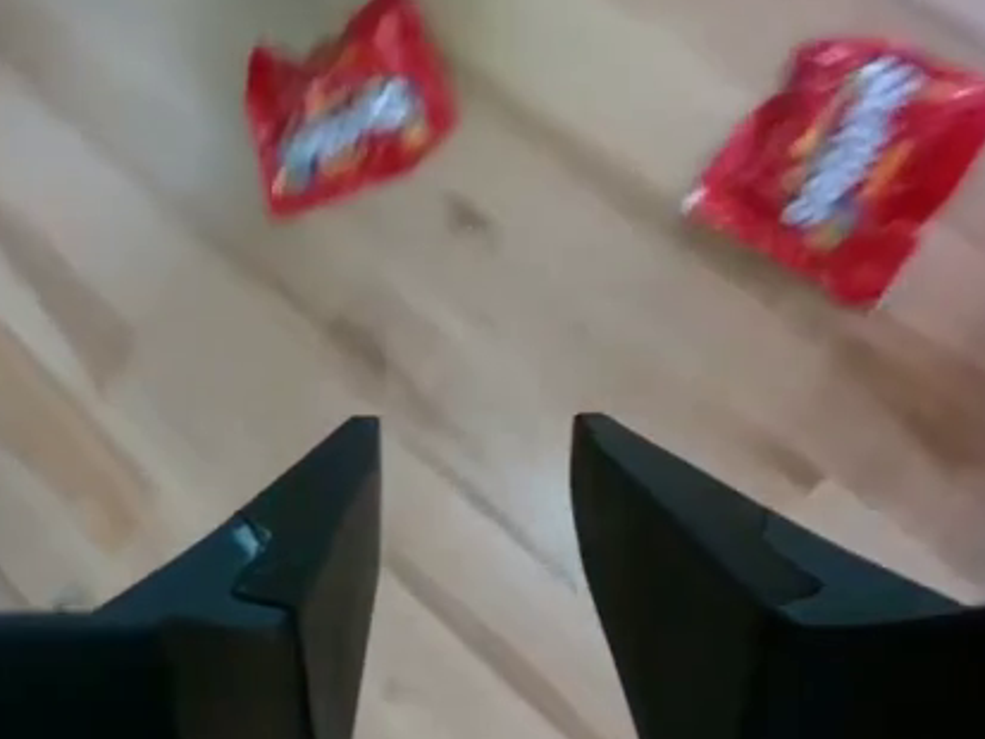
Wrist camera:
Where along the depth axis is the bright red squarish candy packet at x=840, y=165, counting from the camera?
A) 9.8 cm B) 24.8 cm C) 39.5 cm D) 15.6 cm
B)
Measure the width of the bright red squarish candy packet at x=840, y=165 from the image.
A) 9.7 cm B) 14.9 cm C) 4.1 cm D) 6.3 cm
D)
